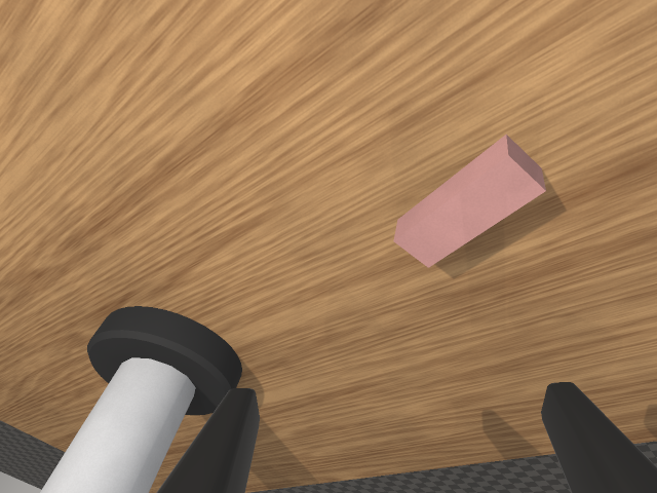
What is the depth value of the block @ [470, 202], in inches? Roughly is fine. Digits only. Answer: 6
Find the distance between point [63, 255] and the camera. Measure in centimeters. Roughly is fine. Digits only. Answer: 26
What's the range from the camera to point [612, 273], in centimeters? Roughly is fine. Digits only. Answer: 18
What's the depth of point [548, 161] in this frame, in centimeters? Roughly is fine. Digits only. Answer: 16
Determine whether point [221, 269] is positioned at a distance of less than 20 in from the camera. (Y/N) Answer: Y
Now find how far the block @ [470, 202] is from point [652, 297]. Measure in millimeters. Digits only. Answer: 98
